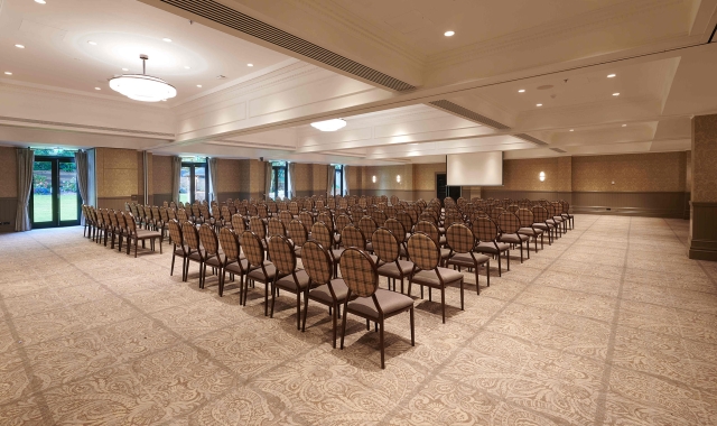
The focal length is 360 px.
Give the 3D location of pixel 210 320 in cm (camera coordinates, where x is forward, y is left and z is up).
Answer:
(399, 164, -118)

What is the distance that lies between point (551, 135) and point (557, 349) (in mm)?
11398

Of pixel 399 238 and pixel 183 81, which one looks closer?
pixel 399 238

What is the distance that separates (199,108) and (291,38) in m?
7.04

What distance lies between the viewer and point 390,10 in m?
4.06

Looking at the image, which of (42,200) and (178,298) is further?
(42,200)

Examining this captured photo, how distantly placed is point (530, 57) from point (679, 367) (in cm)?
356

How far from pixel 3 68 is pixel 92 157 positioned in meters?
6.18

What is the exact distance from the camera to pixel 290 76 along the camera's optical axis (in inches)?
283

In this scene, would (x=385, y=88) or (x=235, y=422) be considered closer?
(x=235, y=422)

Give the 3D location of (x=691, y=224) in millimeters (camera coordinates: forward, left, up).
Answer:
(7387, -6835, -241)

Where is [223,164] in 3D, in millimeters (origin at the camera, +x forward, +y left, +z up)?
(17875, 6700, 2419)

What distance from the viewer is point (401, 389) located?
2621 millimetres

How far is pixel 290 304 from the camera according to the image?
449 cm

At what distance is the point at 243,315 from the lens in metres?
4.13

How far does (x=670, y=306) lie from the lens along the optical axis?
432cm

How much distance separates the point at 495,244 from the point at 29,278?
24.6 ft

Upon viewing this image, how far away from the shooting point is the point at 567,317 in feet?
13.1

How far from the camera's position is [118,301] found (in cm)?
462

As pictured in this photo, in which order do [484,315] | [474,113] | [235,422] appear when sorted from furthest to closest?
1. [474,113]
2. [484,315]
3. [235,422]

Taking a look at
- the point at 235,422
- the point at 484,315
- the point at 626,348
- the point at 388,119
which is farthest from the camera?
the point at 388,119

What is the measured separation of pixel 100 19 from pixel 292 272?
4.35 meters

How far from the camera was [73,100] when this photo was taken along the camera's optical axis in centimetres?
873
